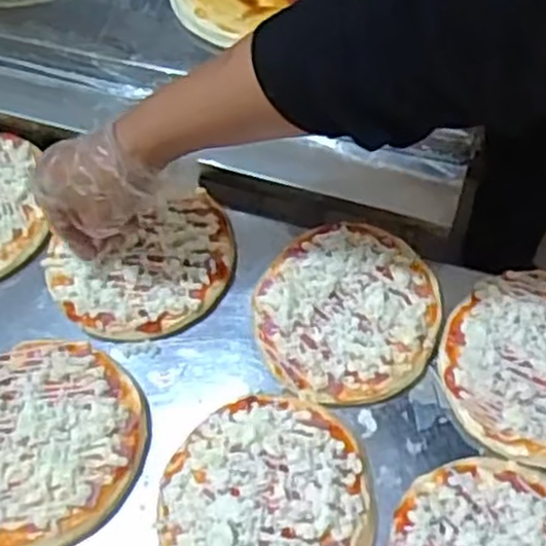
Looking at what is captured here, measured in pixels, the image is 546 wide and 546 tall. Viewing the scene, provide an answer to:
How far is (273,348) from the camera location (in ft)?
2.041

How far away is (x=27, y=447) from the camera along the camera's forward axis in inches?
23.70

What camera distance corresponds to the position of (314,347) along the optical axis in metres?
0.617

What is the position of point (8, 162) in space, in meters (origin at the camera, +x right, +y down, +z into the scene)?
(-0.232, -0.100, 0.720)

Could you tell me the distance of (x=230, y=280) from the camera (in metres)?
0.667

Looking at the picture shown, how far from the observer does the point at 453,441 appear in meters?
0.598

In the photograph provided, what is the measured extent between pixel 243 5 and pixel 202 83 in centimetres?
25.2

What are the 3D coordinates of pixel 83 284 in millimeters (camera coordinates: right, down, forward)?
(-149, 6, 659)

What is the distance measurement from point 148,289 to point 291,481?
192 millimetres

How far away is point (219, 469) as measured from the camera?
58.0 cm

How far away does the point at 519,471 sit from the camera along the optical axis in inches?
22.60

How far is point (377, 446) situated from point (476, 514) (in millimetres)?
87

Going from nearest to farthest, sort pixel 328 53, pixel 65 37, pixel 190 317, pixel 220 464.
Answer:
pixel 328 53, pixel 220 464, pixel 190 317, pixel 65 37

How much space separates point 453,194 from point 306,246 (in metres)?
0.133

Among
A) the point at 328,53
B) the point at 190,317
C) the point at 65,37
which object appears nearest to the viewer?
the point at 328,53

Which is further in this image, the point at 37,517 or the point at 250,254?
the point at 250,254

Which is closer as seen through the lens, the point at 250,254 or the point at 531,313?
the point at 531,313

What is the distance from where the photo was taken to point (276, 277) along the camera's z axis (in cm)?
64.3

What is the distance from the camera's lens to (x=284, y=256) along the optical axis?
653mm

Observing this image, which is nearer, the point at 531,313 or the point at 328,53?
the point at 328,53

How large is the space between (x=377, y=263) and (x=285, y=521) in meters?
0.206

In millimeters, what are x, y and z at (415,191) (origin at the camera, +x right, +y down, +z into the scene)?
(122, -69, 658)

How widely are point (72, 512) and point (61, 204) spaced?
0.212 metres
